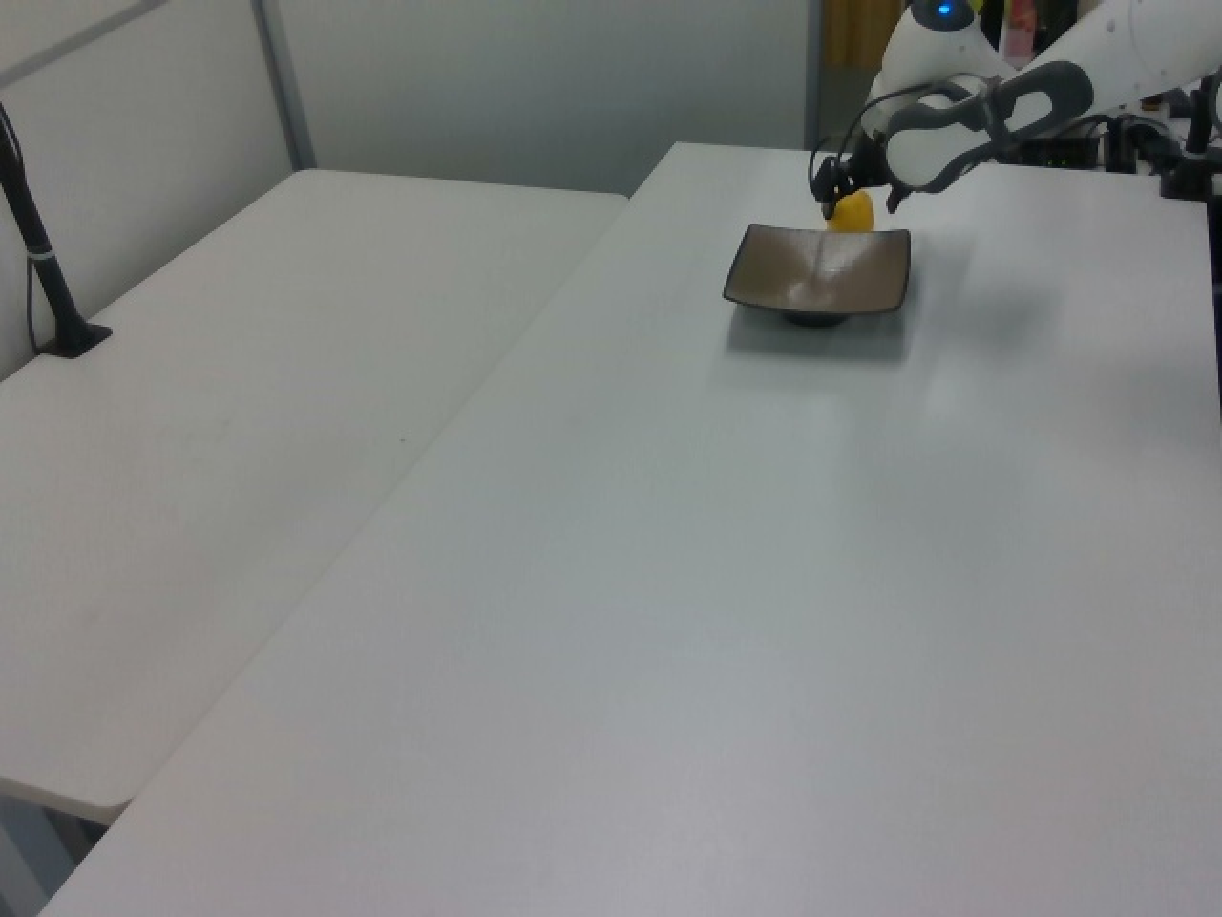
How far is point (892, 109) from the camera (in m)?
1.38
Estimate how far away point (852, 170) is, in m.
1.50
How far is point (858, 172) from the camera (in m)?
1.50
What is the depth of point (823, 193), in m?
1.53
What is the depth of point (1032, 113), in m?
1.16
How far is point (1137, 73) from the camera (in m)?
1.09
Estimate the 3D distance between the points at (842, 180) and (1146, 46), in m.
0.50
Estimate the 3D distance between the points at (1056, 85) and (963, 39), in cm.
18.6
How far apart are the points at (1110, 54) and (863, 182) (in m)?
0.44
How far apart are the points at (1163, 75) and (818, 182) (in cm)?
51.9
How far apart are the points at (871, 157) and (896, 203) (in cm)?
13.7
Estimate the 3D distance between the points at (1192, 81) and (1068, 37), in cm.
12.2
